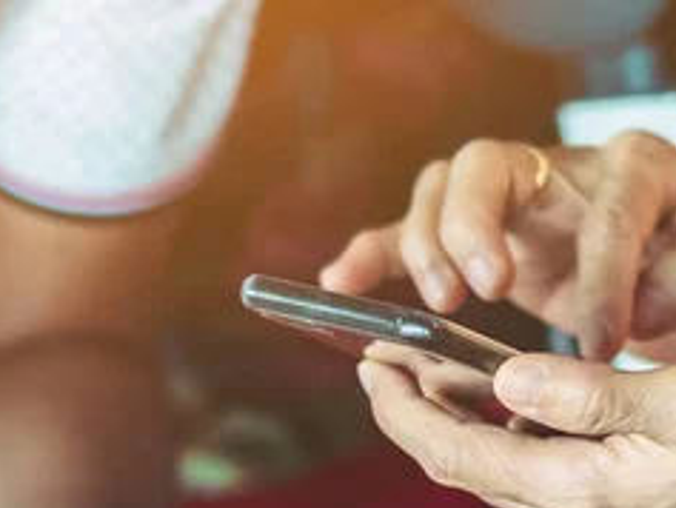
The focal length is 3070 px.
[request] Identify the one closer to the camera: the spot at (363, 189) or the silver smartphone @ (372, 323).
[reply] the silver smartphone @ (372, 323)
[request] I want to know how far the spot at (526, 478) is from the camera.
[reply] 841 mm
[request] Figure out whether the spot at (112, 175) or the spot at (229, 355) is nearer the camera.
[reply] the spot at (112, 175)
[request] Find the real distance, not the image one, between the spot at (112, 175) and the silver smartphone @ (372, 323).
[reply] 217 mm
